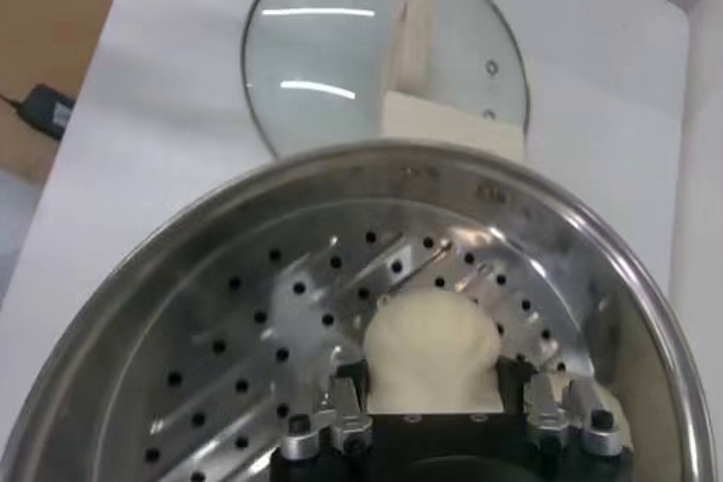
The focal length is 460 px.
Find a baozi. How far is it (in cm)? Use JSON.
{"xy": [431, 342], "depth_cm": 21.8}
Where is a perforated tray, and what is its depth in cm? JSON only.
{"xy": [217, 349], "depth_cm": 23.7}
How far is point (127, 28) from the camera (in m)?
0.392
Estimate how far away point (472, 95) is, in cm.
45.2
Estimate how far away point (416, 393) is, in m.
0.210
